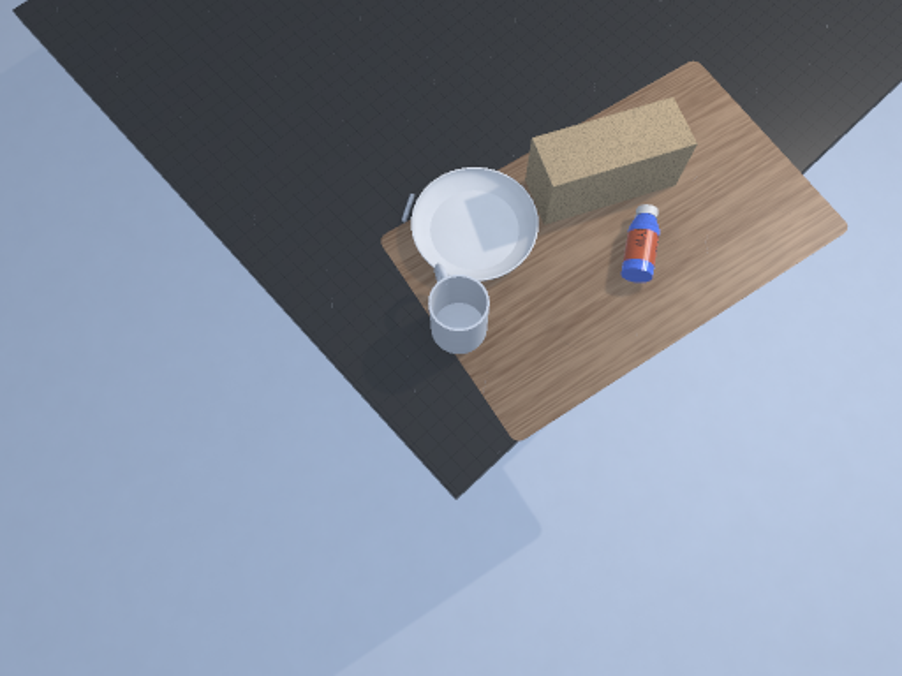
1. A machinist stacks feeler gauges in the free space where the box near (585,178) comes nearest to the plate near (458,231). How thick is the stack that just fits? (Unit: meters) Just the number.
0.008
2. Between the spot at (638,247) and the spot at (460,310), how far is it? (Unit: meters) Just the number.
0.257
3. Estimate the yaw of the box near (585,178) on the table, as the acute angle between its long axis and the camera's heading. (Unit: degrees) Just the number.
74
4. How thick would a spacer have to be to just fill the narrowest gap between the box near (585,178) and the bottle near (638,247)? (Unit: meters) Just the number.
0.026
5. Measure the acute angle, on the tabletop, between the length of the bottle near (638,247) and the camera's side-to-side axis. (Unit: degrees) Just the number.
77
